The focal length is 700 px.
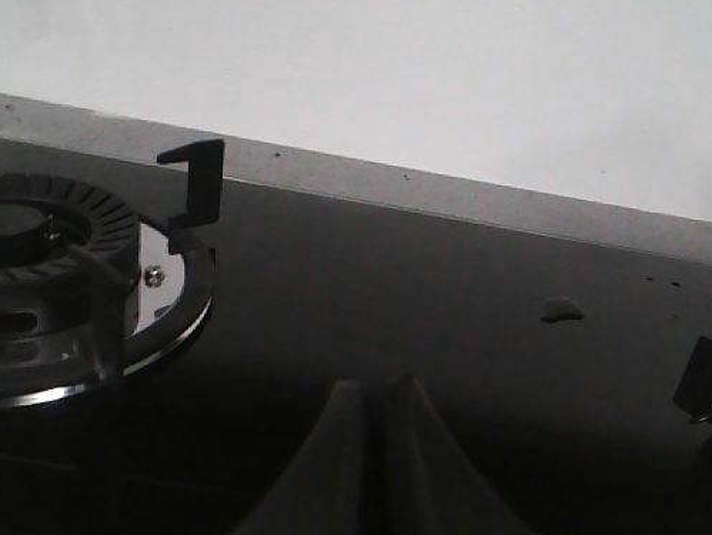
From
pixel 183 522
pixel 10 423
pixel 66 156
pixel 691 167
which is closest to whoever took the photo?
pixel 183 522

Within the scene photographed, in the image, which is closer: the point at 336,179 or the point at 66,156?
the point at 66,156

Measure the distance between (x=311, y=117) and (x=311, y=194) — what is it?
0.307 feet

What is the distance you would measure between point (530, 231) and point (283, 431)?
26.7 centimetres

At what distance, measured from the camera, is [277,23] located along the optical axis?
0.51 metres

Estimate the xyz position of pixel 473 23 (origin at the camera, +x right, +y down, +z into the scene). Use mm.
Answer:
(85, -178, 503)

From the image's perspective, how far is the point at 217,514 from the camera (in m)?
0.24

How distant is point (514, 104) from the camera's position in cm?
52.9

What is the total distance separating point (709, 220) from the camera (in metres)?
0.56

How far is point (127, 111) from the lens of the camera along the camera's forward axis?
0.55 m

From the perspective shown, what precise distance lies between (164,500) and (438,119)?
1.231 feet

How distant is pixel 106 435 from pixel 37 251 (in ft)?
0.31

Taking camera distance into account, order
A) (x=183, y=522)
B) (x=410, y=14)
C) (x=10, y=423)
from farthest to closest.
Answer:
1. (x=410, y=14)
2. (x=10, y=423)
3. (x=183, y=522)

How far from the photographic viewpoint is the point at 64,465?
0.25m

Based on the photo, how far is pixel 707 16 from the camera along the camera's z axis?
49.3cm

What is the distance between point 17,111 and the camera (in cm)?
52.6

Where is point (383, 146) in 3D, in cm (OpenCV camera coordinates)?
(2.1, -9.6, 55.1)

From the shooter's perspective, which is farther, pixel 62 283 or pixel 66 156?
pixel 66 156

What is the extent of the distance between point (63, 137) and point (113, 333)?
0.960 ft

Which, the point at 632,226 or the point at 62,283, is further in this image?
the point at 632,226

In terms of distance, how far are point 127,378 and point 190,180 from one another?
0.12 m

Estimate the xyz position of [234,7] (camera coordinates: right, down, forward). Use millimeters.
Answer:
(-88, -188, 506)

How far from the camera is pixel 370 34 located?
51.0 cm
